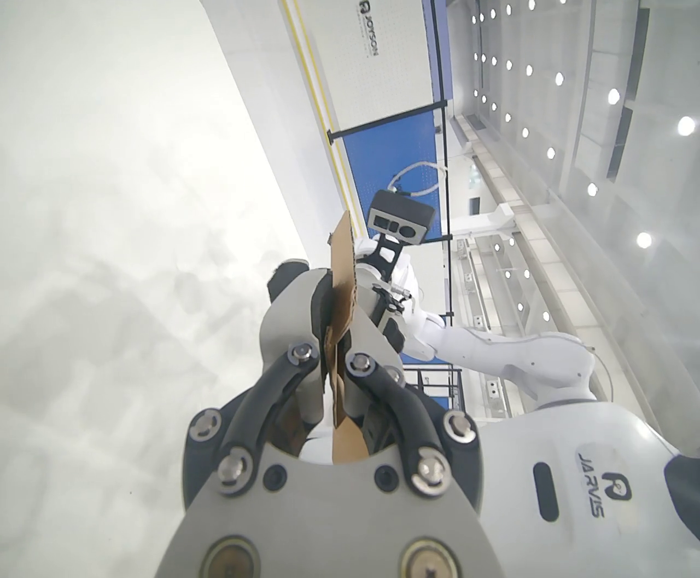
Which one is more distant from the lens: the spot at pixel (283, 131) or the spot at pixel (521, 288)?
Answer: The spot at pixel (521, 288).
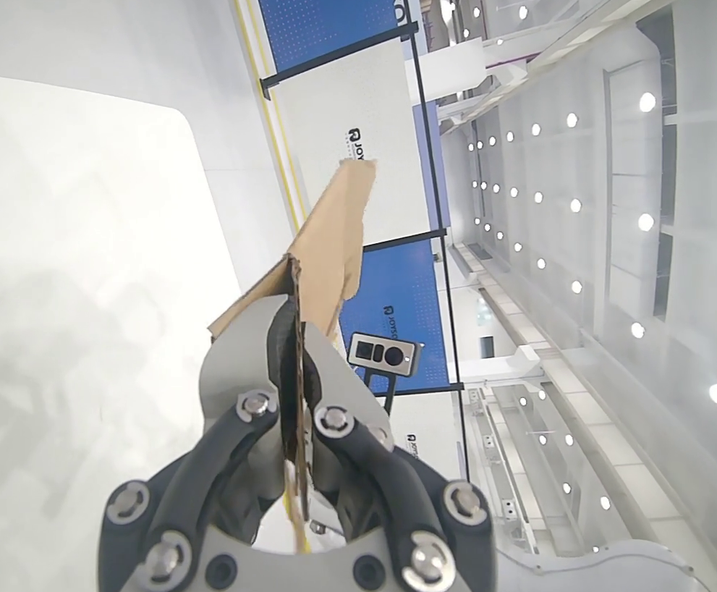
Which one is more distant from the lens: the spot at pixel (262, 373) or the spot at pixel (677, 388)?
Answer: The spot at pixel (677, 388).
